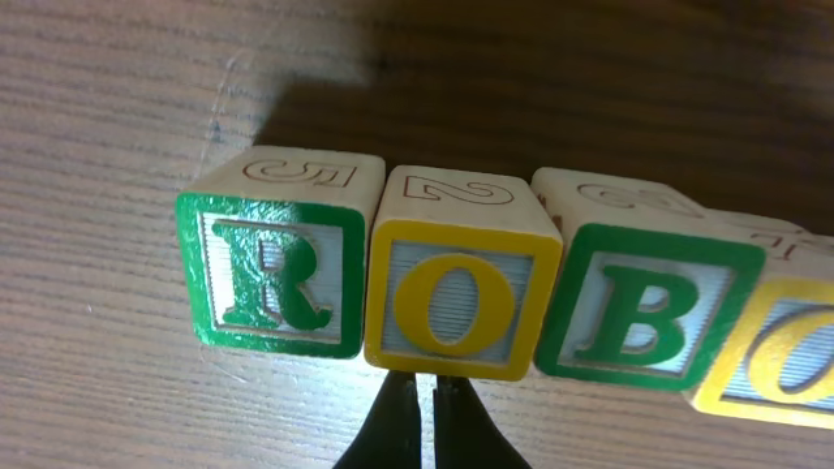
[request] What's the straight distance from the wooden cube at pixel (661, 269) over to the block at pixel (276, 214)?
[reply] 60 millimeters
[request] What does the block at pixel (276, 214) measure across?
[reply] Something like 29 millimeters.
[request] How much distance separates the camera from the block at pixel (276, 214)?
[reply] The depth is 64 millimeters.
